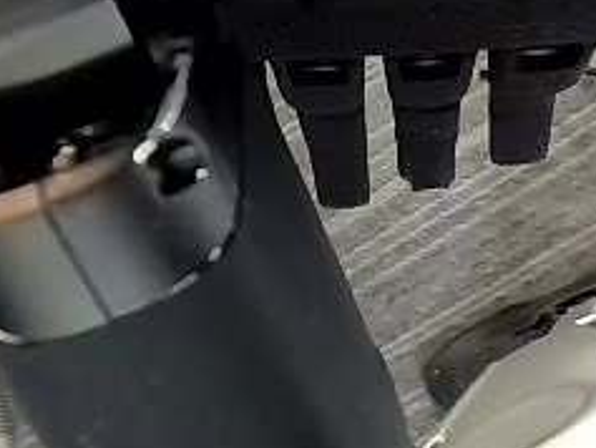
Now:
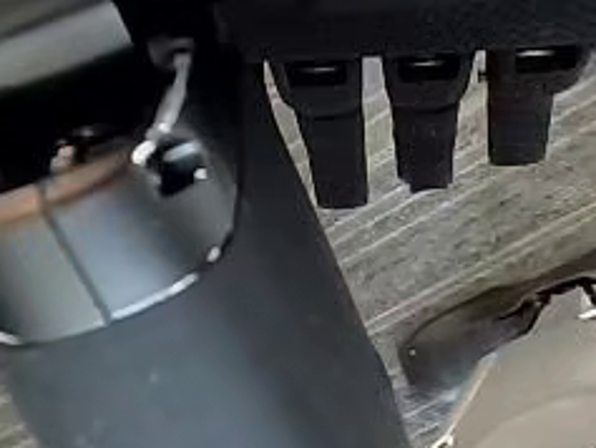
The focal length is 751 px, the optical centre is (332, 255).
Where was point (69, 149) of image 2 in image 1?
on the gripper
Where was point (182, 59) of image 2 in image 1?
on the gripper
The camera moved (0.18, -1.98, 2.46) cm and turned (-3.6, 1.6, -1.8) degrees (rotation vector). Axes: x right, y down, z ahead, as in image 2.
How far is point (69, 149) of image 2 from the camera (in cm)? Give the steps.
Same point in image 1: it moves with the camera, so can't triangulate
Depth by eye: about 6.8 cm
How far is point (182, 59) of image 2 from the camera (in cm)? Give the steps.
Same point in image 1: it moves with the camera, so can't triangulate
Depth by eye: about 6.8 cm
